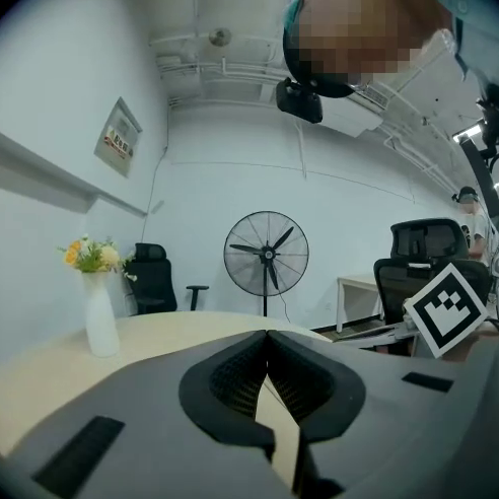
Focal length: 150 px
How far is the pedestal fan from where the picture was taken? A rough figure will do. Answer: 142 cm
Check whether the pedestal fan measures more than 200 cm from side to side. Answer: no
